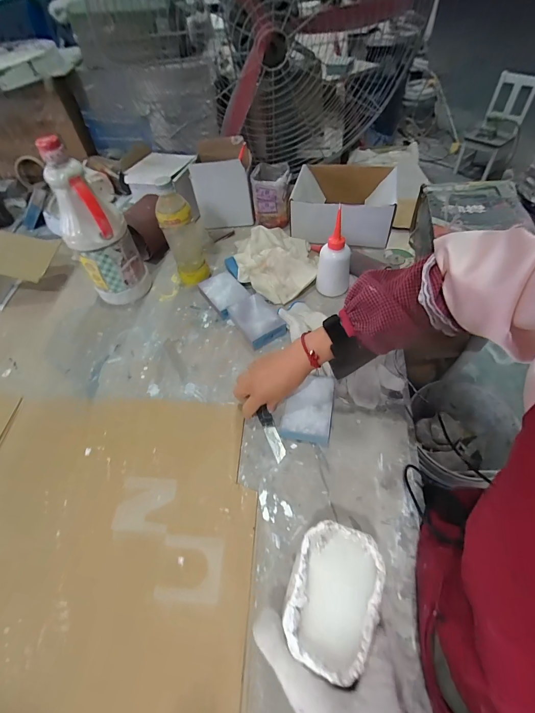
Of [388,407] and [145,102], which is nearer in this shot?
[388,407]

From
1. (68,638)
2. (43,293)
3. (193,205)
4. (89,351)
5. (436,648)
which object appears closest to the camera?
(436,648)

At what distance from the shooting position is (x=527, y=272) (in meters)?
0.256

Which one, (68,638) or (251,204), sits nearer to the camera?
(68,638)

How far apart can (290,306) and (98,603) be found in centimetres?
51.0

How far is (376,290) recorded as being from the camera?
37.5cm

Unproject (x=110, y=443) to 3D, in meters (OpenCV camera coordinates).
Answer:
(-0.235, 0.130, 0.489)

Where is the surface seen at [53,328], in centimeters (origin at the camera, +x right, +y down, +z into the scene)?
(-41.7, -5.4, 63.9)

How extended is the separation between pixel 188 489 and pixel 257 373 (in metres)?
0.181

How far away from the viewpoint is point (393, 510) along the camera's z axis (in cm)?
41.2

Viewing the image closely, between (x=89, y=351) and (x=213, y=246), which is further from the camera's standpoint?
(x=213, y=246)

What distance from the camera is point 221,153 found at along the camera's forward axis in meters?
0.820

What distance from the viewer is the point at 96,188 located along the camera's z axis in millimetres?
832

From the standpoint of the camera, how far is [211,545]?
15.96 inches

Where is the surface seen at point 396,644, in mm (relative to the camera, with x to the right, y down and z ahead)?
(135, 300, 342)

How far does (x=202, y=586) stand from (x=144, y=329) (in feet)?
1.432

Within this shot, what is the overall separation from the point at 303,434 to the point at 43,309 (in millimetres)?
587

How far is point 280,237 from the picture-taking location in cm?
69.3

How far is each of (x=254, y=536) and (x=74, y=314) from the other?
21.65 inches

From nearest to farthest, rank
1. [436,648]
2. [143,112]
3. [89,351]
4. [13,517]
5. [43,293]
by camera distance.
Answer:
[436,648] < [13,517] < [89,351] < [43,293] < [143,112]

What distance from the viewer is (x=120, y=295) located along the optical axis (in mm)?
656

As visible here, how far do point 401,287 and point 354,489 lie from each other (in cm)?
26.4

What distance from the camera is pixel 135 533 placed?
41.4cm
